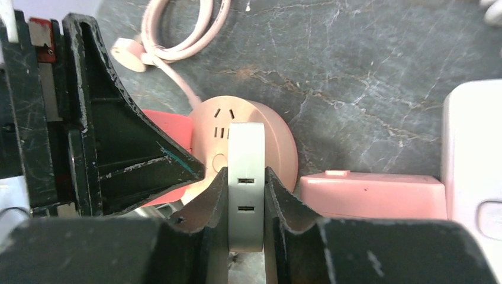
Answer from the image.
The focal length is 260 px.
How far does the white plug @ (245, 145) sit from the gripper fingertips, in centimeters? Answer: Around 3.7 cm.
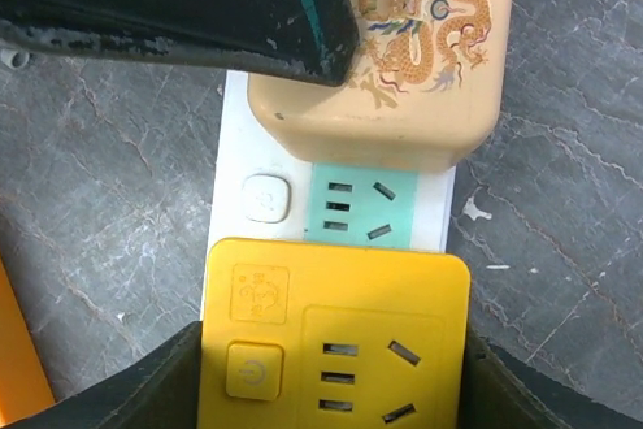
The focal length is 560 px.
How far does the cream plug @ (399, 98) sit from the gripper fingertips, in centimeters? Answer: Around 6.2 cm.
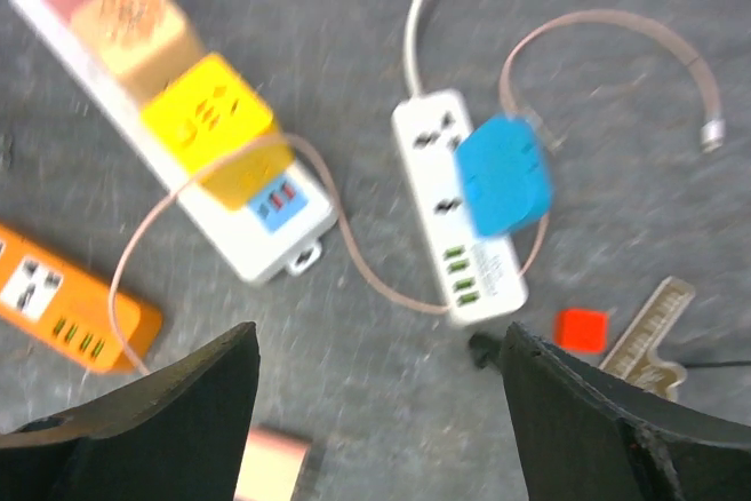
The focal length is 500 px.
How far does the ruler @ (652, 332) sit from the gripper fingertips, in centimeters? Answer: Around 25.4 cm.
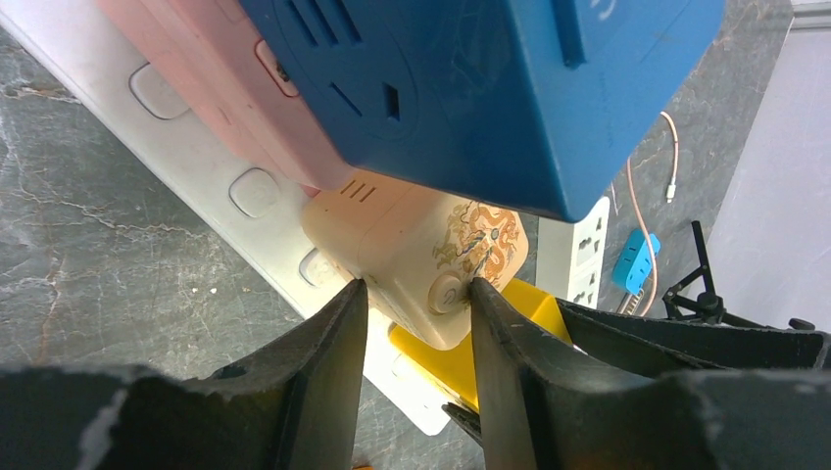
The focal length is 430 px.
How far does the white strip @ (187, 156) sit from the gripper fingertips, in centimeters? Answer: Around 8.5 cm.
